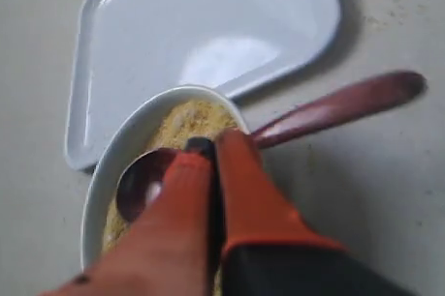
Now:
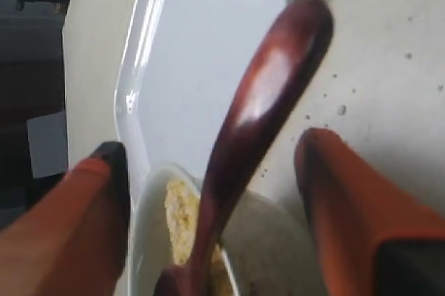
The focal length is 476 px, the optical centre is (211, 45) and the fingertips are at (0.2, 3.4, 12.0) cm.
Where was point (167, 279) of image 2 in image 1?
[158, 156]
